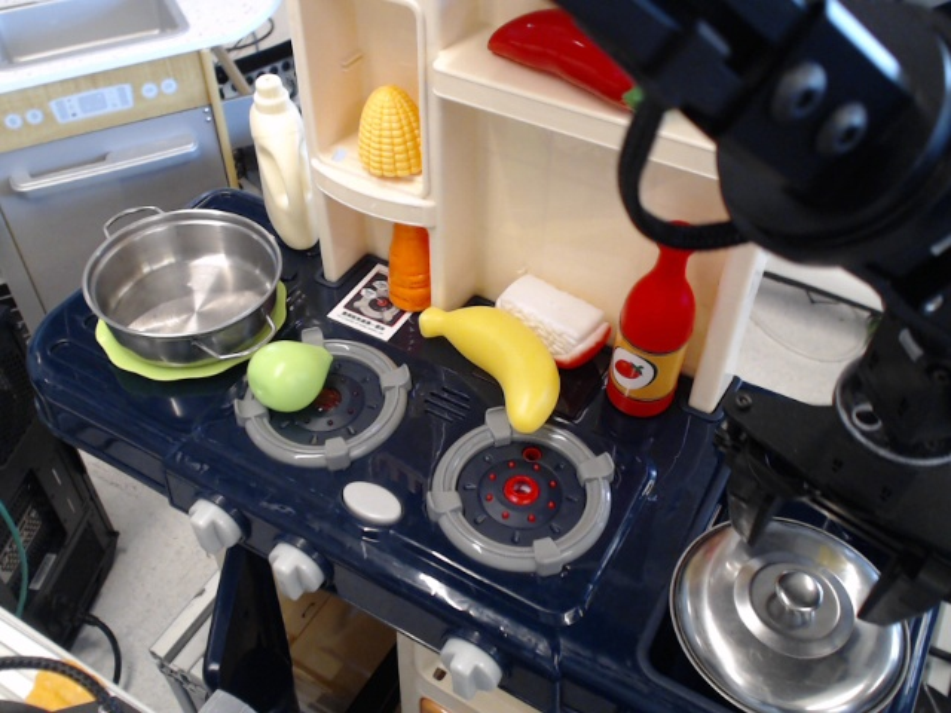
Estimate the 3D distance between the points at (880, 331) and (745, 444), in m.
0.088
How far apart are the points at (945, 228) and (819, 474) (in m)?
0.136
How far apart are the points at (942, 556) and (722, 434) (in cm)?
8.1
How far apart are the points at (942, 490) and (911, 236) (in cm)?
17.6
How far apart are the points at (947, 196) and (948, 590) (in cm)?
19.2
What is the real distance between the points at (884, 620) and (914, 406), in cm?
12.3
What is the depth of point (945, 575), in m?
0.294
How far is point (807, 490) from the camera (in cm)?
32.0
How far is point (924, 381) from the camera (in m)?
0.233
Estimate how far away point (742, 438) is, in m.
0.331
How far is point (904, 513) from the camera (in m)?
0.292
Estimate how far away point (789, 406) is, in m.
0.317
